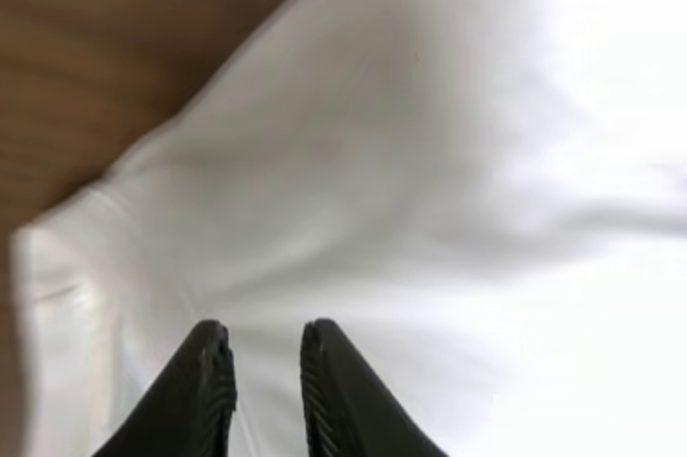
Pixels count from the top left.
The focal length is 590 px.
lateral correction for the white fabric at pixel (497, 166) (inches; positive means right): 2.7
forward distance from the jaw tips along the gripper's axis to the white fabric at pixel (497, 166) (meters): 0.084
